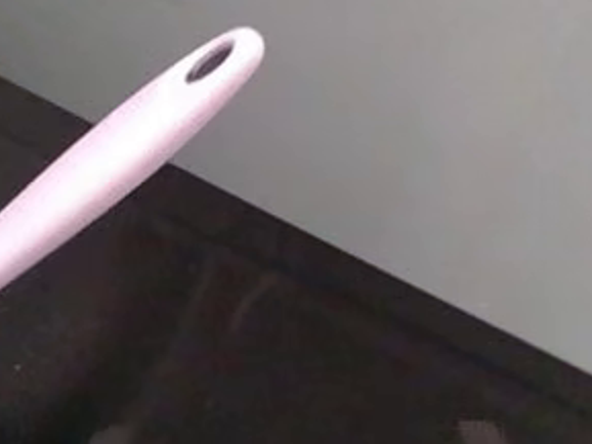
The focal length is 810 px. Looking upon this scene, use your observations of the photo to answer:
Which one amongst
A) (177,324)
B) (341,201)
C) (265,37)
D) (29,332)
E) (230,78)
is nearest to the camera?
(230,78)

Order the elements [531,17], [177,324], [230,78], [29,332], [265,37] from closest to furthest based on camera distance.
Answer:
[230,78], [29,332], [177,324], [531,17], [265,37]

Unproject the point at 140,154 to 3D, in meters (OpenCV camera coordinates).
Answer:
(-0.027, -0.012, 0.140)

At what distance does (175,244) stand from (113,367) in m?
0.07

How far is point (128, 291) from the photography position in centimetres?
33.4

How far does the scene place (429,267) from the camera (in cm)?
75.7

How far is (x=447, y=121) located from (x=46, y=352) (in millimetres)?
457

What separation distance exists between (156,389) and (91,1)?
50.2cm

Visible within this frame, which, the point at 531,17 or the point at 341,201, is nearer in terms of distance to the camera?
the point at 531,17

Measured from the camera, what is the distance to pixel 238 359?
0.33 meters

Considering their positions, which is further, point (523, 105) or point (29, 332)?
point (523, 105)

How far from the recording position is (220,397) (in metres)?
0.31

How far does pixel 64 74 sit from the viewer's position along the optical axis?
2.491ft

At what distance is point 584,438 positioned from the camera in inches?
14.30

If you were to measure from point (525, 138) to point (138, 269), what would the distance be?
16.51 inches

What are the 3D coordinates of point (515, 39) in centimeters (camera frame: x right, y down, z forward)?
(16.9, -14.2, 62.9)

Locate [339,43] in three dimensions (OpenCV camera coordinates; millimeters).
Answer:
(35, -149, 668)

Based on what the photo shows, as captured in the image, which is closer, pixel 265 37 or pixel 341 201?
pixel 265 37

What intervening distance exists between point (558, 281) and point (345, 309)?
1.351 ft

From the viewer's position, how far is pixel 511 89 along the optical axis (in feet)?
2.13

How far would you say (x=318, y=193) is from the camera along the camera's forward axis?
0.75m

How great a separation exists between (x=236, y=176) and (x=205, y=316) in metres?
0.43

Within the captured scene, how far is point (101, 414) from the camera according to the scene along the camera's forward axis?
0.950 ft
